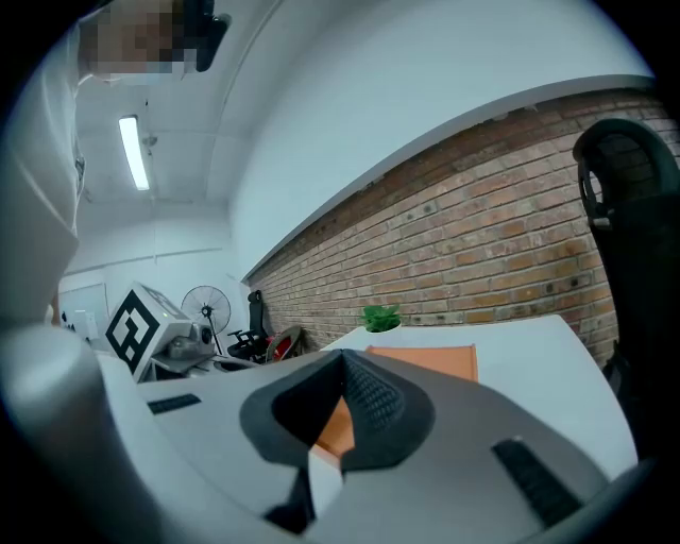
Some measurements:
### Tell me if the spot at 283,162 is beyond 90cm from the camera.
Yep

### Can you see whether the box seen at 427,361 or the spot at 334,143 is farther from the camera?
spot at 334,143

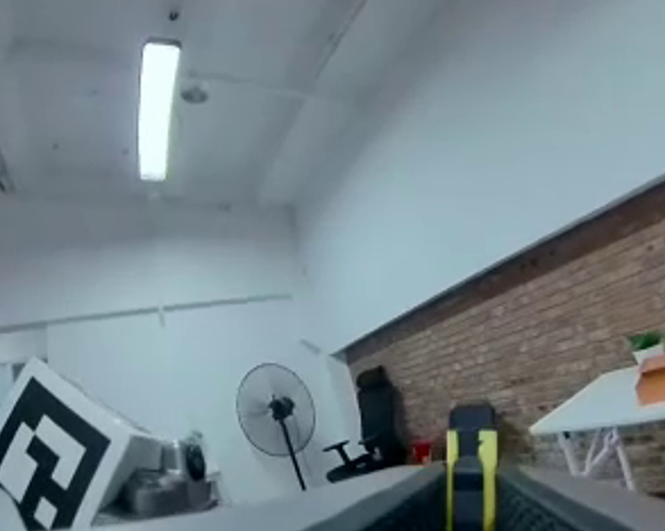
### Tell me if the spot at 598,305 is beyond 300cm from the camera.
Nope

